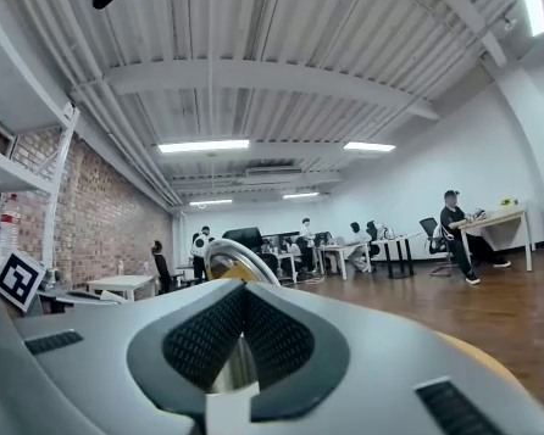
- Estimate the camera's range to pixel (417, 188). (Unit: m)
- approx. 3.2 m
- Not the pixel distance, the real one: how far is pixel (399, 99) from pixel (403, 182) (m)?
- approx. 1.8 m
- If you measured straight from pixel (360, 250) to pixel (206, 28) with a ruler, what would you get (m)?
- approx. 4.6 m
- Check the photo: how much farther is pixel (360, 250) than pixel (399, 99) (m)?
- approx. 1.9 m
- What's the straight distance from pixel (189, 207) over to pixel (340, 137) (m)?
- approx. 3.9 m
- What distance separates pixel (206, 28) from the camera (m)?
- approx. 1.1 m
